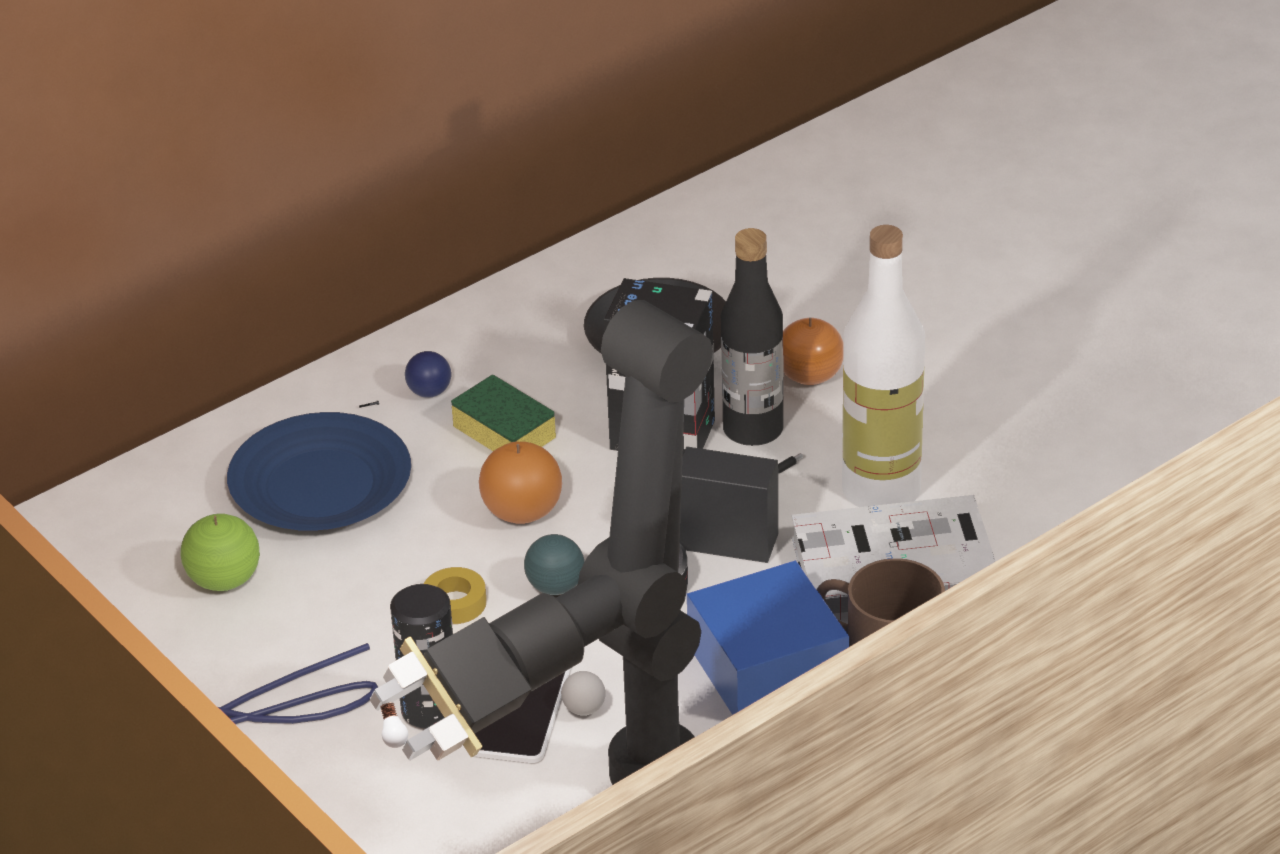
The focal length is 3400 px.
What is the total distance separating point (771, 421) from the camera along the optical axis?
10.921 feet

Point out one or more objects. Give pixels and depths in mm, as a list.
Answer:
- bottle (883, 384): 3159 mm
- bulb (393, 727): 2664 mm

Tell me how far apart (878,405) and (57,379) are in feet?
2.749

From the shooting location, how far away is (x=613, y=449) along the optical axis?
131.51 inches

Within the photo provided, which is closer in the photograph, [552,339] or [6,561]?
[6,561]

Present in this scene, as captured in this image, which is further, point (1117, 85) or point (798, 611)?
point (1117, 85)

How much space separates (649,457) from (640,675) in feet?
0.832

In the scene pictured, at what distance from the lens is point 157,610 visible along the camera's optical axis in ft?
10.435

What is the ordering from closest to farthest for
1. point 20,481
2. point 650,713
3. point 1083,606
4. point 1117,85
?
point 1083,606
point 650,713
point 20,481
point 1117,85

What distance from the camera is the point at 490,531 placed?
3.253m

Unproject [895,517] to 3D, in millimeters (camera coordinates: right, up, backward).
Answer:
(241, -85, -3206)

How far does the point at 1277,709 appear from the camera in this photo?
2926 mm

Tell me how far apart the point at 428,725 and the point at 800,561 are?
401mm

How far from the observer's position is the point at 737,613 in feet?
10.027

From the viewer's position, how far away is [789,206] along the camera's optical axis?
3650mm

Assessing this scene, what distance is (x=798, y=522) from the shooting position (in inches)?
126.16

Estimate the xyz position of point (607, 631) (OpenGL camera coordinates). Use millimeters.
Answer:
(-26, -165, -2746)

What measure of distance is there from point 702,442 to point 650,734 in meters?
0.476
